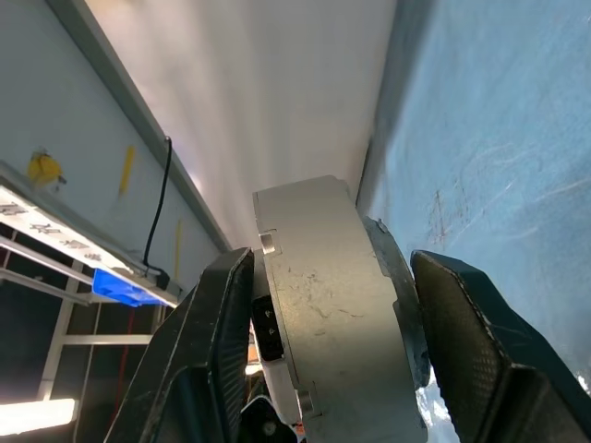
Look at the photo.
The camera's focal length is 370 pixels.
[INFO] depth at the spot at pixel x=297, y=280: 8.4cm
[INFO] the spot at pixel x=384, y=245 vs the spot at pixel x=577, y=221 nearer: the spot at pixel x=384, y=245
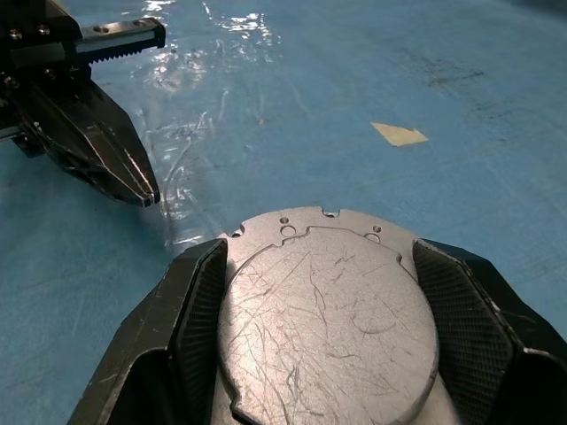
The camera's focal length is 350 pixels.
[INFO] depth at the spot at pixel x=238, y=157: 22.3cm
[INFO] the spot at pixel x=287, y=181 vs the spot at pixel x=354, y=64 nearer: the spot at pixel x=287, y=181
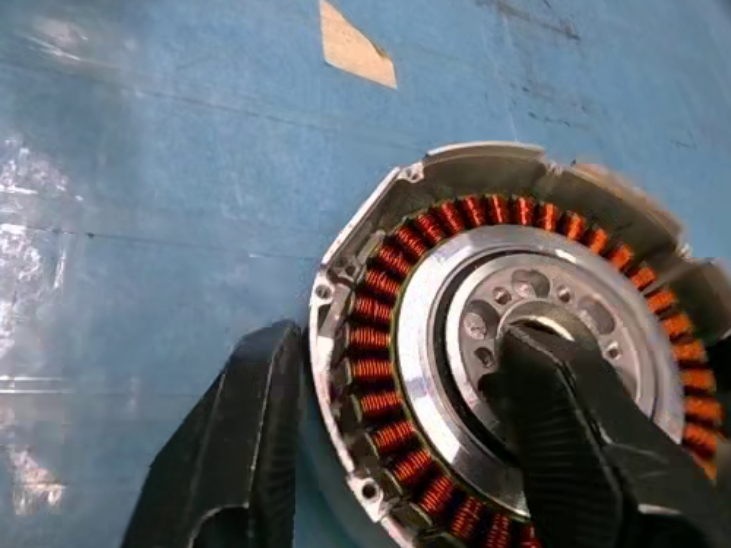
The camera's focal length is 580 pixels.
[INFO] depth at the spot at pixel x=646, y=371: 11.1cm
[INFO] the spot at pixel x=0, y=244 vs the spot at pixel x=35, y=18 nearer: the spot at pixel x=0, y=244
